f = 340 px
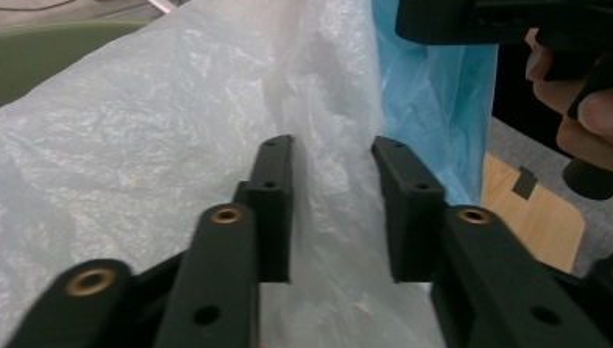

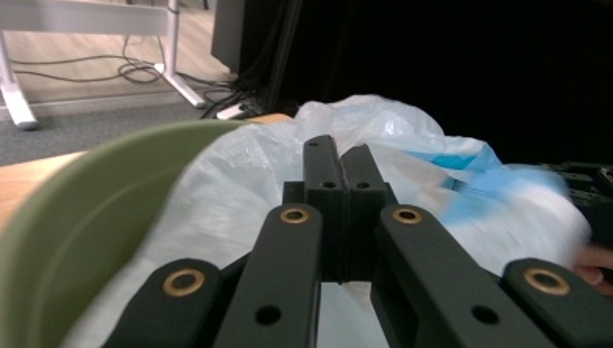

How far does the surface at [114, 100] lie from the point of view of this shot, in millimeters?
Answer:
Roughly 1669 mm.
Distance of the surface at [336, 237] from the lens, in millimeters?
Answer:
Roughly 88 mm.
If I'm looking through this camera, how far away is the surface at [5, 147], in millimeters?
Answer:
Roughly 1246 mm.
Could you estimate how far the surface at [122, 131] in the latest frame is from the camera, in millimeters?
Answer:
Roughly 1510 mm.
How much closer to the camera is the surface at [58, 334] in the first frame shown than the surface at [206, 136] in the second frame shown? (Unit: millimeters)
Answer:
184 mm.
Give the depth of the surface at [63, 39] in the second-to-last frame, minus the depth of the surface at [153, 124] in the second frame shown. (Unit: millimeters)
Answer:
-1455 mm.
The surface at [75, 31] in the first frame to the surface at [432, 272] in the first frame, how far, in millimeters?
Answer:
Roughly 201 mm.
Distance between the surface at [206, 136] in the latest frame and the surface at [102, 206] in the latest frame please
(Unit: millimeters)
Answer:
Roughly 77 mm.
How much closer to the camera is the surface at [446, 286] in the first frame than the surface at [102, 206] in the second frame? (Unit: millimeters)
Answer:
110 mm.
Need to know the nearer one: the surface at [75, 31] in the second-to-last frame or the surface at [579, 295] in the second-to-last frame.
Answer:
The surface at [579, 295] in the second-to-last frame.
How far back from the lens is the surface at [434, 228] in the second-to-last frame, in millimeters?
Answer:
Roughly 80 mm.
